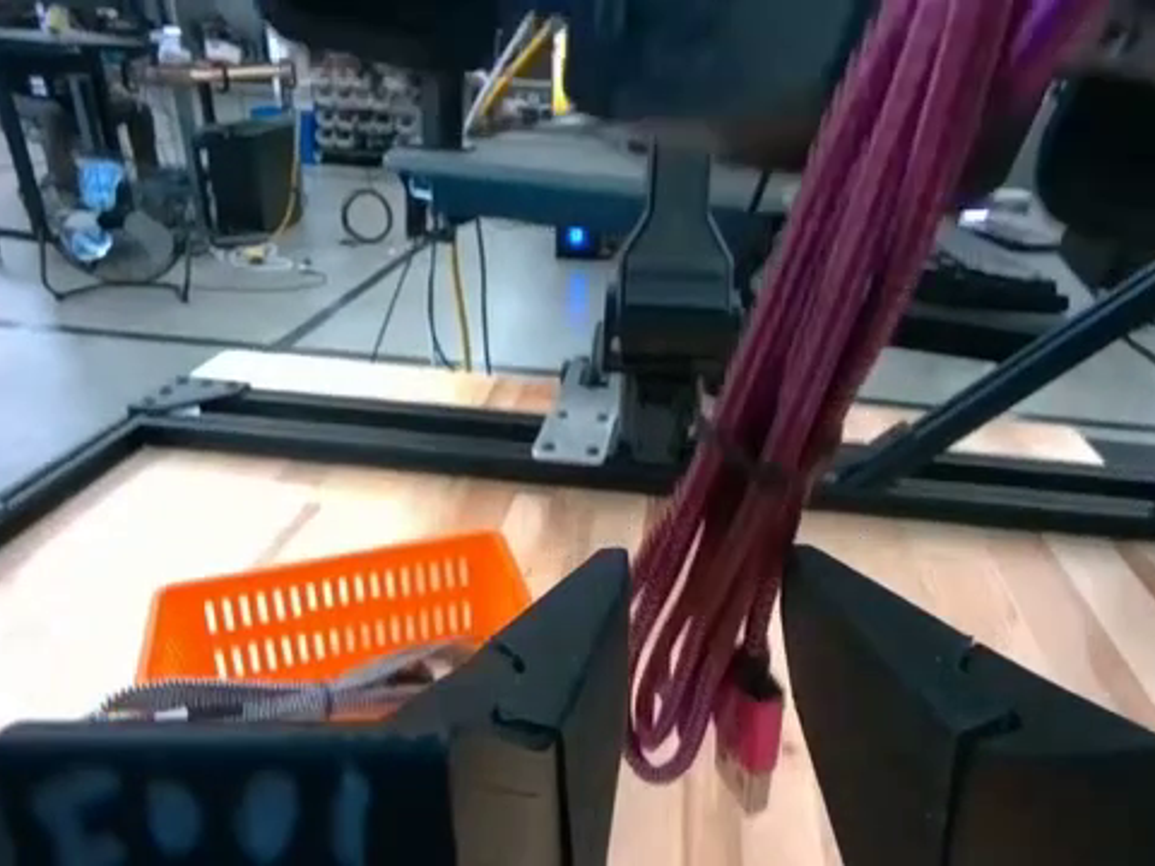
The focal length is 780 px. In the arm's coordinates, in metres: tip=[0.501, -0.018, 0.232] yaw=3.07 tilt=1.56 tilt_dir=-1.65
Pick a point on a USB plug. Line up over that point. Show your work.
USB plug: at (754, 720)
Where the gripper would land: (706, 574)
Gap right in the image ≈ 0.009 m
Gap up in the image ≈ -0.002 m
Image right, in the arm's axes = (cos(yaw), sin(yaw)) = (cos(3.07), sin(3.07)) = (-0.997, 0.072)
Image up, in the arm's axes = (-sin(yaw), cos(yaw)) = (-0.072, -0.997)
Move = gap right × image right + gap up × image up = 0.009 × (-0.997, 0.072) + (-0.002) × (-0.072, -0.997) = (-0.009, 0.003) m
Target = tip + move = (0.501, -0.018) + (-0.009, 0.003) = (0.492, -0.015) m
Length of the move = √((-0.009)² + 0.003²) = 0.009 m
Already lined up (within 0.02 m)? 0.009 < 0.02, so yes
